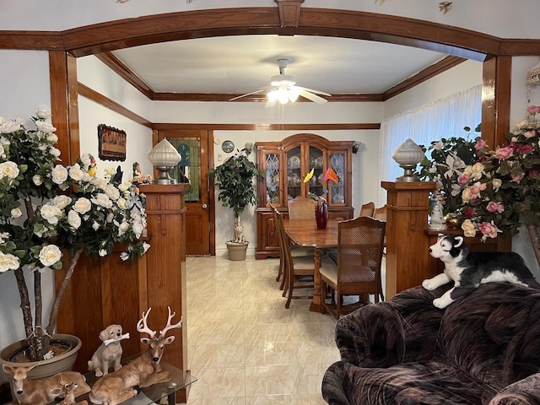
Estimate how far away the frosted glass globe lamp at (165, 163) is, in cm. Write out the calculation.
Edge pixels: (164, 138), (164, 184)
Actual span ≈ 27.2 cm
Apparent span = 184 − 138 = 46 px
Focal length ≈ 410 px
Distance = focal length × actual span ÷ apparent span = 410 × 27.2 ÷ 46 = 242.4 cm
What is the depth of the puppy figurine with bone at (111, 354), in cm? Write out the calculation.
Edge pixels: (120, 324), (98, 377)
Actual span ≈ 29.2 cm
Apparent span = √((120 − 98)² + (377 − 324)²) = 57 px
Distance = focal length × actual span ÷ apparent span = 410 × 29.2 ÷ 57 = 210.0 cm
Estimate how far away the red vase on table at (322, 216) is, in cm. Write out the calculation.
Edge pixels: (322, 203), (322, 229)
Actual span ≈ 29.6 cm
Apparent span = 229 − 203 = 26 px
Distance = focal length × actual span ÷ apparent span = 410 × 29.6 ÷ 26 = 466.8 cm
